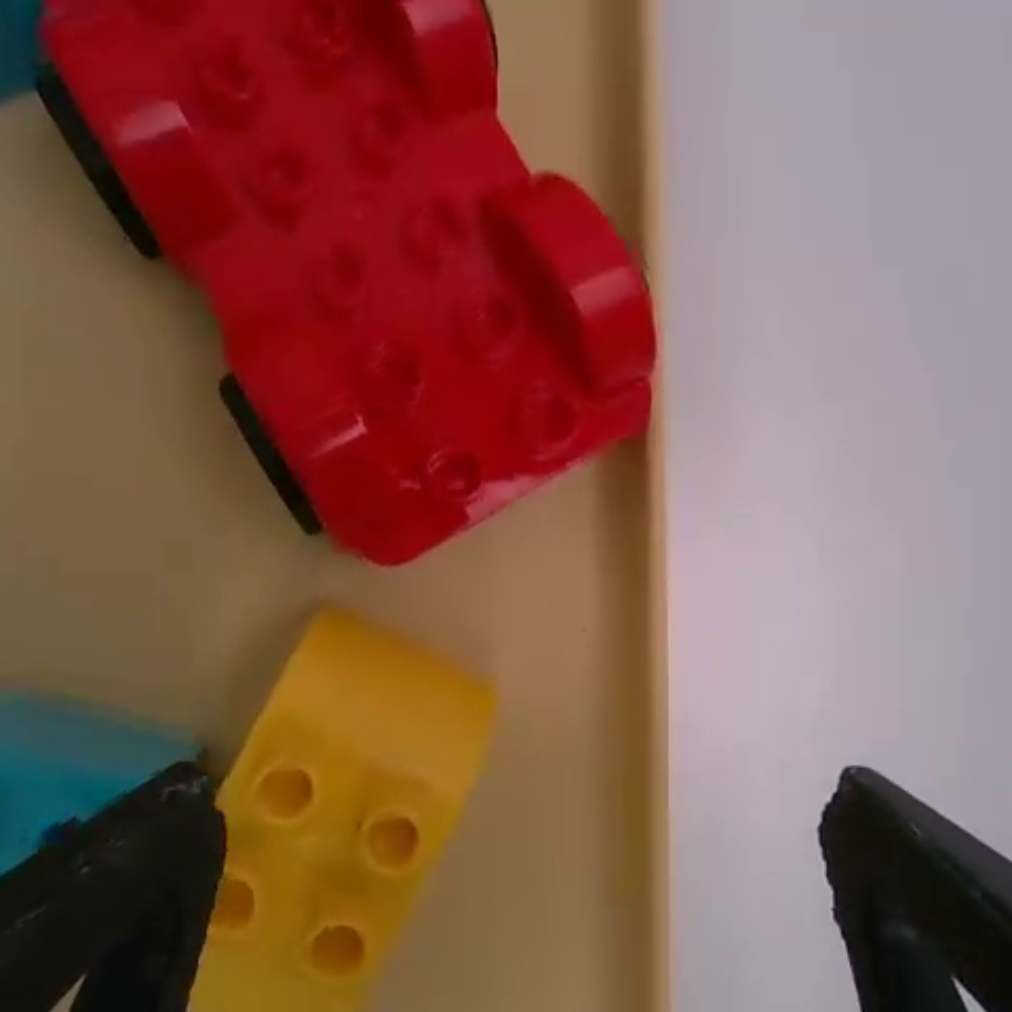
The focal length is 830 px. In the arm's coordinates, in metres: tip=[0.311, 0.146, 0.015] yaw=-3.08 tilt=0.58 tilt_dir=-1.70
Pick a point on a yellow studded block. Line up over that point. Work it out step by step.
Yellow studded block: pixel (340, 823)
Where the gripper would land: (495, 765)
Error right in the image ≈ -0.022 m
Error up in the image ≈ -0.007 m
Image right, in the arm's axes = (cos(yaw), sin(yaw)) = (cos(-3.08), sin(-3.08)) = (-0.998, -0.062)
Image up, in the arm's axes = (-sin(yaw), cos(yaw)) = (0.062, -0.998)
Move = error right × image right + error up × image up = -0.022 × (-0.998, -0.062) + (-0.007) × (0.062, -0.998) = (0.022, 0.008) m
Target = tip + move = (0.311, 0.146) + (0.022, 0.008) = (0.333, 0.154) m
Length of the move = √(0.022² + 0.008²) = 0.023 m
Lined up before the move (within 0.02 m)? 0.023 ≥ 0.02, so no
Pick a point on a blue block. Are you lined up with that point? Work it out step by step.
Blue block: pixel (3, 798)
Where the gripper would land: (495, 765)
Error right in the image ≈ -0.065 m
Error up in the image ≈ -0.001 m
Image right, in the arm's axes = (cos(yaw), sin(yaw)) = (cos(-3.08), sin(-3.08)) = (-0.998, -0.062)
Image up, in the arm's axes = (-sin(yaw), cos(yaw)) = (0.062, -0.998)
Move = error right × image right + error up × image up = -0.065 × (-0.998, -0.062) + (-0.001) × (0.062, -0.998) = (0.065, 0.005) m
Target = tip + move = (0.311, 0.146) + (0.065, 0.005) = (0.376, 0.151) m
Length of the move = √(0.065² + 0.005²) = 0.065 m
Lined up (within 0.02 m)? 0.065 ≥ 0.02, so no
